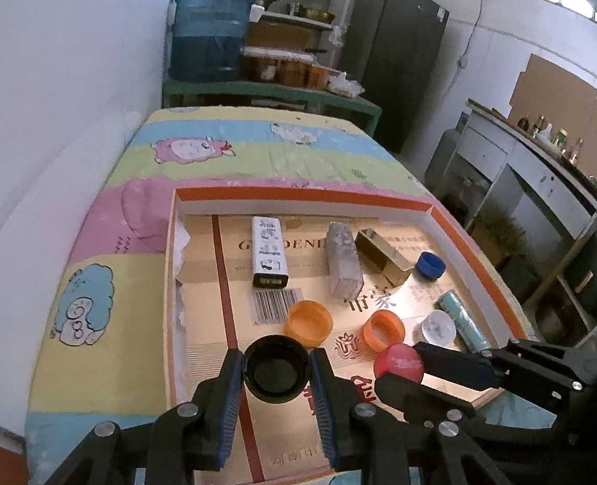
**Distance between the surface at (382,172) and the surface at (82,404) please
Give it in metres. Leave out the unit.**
0.492

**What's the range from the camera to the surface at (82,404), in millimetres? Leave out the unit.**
104

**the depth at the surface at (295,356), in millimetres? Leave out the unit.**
116

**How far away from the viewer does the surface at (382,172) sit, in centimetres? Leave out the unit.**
45.7

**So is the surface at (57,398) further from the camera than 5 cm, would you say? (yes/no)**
Yes

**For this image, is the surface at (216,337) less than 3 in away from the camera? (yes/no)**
No

